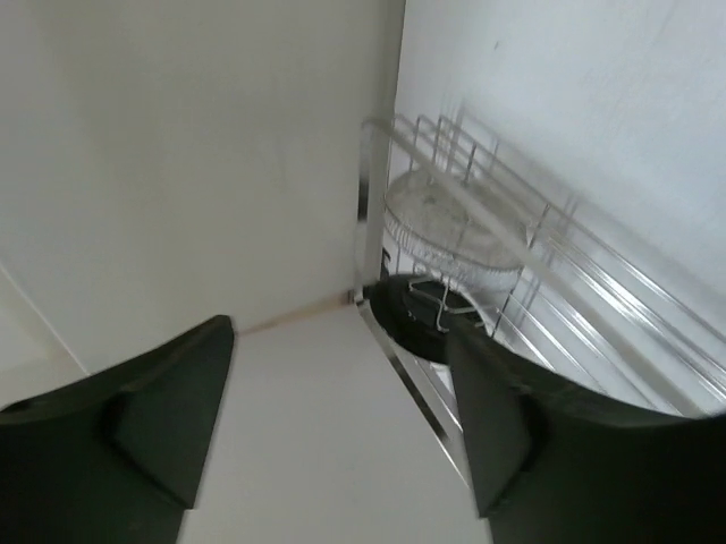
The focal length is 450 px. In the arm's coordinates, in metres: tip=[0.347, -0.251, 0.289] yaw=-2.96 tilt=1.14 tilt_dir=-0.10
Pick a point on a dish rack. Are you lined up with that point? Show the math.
Dish rack: pixel (590, 282)
Going straight down, the gripper lands: right of the picture
Error right in the picture ≈ -0.092 m
Error up in the picture ≈ -0.135 m
Picture right, in the arm's axes = (cos(yaw), sin(yaw)) = (cos(-2.96), sin(-2.96)) = (-0.984, -0.181)
Picture up, in the arm's axes = (-sin(yaw), cos(yaw)) = (0.181, -0.984)
Move = error right × picture right + error up × picture up = -0.092 × (-0.984, -0.181) + (-0.135) × (0.181, -0.984) = (0.066, 0.149) m
Goal = tip + move = (0.347, -0.251) + (0.066, 0.149) = (0.413, -0.102) m
Distance to move = √(0.066² + 0.149²) = 0.163 m
Lined up (within 0.02 m)? 0.163 ≥ 0.02, so no
